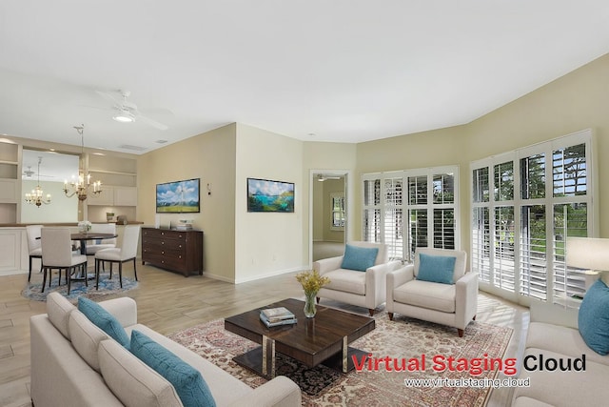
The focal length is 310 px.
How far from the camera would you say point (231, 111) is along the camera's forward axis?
16.5ft

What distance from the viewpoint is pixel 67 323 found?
1628 millimetres

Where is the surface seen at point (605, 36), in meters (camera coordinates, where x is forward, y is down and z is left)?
(2.91, -1.55, -2.81)

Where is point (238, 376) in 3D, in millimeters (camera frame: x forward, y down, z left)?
(2457, 1356, 521)

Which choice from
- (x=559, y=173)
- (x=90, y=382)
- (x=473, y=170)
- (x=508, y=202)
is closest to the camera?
(x=90, y=382)

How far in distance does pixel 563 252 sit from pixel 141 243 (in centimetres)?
805

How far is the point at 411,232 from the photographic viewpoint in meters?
6.19

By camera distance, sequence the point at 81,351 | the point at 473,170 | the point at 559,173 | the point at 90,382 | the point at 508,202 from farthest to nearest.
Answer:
1. the point at 473,170
2. the point at 508,202
3. the point at 559,173
4. the point at 81,351
5. the point at 90,382

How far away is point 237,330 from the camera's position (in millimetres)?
2527

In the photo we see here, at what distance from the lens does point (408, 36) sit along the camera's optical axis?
2.89 m

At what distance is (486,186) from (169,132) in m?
5.89

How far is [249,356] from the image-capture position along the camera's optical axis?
2701mm

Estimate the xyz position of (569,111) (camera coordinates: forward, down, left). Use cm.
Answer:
(363, -107, -308)

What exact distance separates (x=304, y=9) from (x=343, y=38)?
57 cm

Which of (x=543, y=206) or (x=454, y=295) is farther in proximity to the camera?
(x=543, y=206)

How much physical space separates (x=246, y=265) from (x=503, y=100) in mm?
4895

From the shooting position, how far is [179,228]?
6414mm

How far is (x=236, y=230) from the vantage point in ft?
18.3

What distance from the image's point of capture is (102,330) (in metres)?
1.53

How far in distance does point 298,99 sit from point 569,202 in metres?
3.57

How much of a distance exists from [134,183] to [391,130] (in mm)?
6971

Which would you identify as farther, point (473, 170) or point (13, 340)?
point (473, 170)

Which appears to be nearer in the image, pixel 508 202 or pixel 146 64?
pixel 146 64
